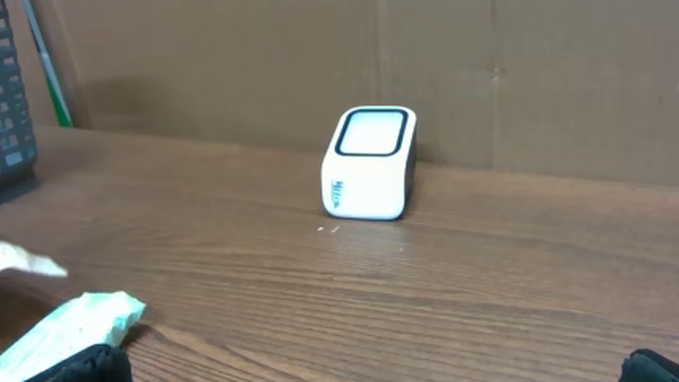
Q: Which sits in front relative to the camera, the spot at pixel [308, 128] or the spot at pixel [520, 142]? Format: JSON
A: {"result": "spot at pixel [520, 142]"}
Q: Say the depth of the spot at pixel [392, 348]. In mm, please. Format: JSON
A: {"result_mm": 367}
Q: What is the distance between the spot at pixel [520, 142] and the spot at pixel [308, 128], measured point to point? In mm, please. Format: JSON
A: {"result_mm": 304}
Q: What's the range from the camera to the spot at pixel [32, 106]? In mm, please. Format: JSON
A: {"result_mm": 1036}
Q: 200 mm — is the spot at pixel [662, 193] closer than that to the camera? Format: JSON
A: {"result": false}
